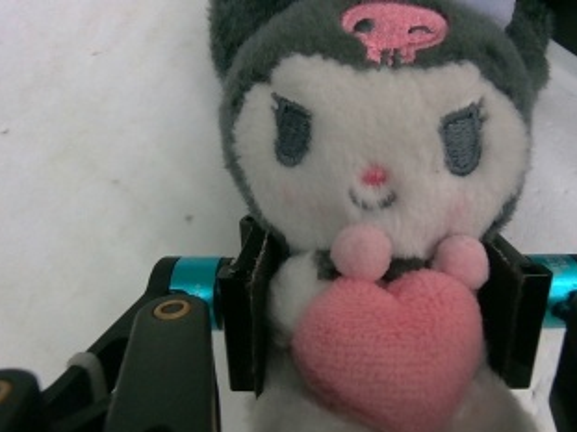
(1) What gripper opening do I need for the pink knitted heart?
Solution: 2.3 cm
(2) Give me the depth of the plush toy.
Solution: 5.8 cm
